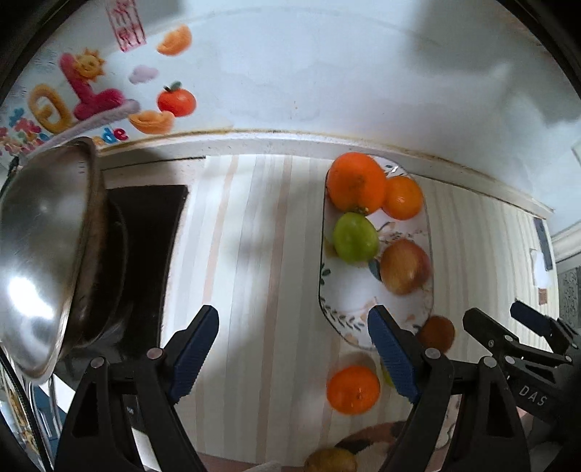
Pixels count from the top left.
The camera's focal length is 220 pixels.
further back: the spot at pixel column 348, row 71 or the spot at pixel column 306, row 403 ... the spot at pixel column 306, row 403
lens-to-spot at pixel column 165, row 380 distance ... 6.0 cm
spatial distance the spot at pixel column 166, row 81 to the spot at pixel column 348, row 71 ... 22.7 cm
depth at the spot at pixel column 130, row 102 ... 20.9 cm
the spot at pixel column 162, row 97 depth from viewpoint ... 21.8 cm
the spot at pixel column 166, row 81 z-depth ... 19.3 cm
estimated depth of the spot at pixel column 356, row 294 ... 26.7 cm
the spot at pixel column 165, row 380–the spot at pixel column 306, row 403 distance ... 23.6 cm
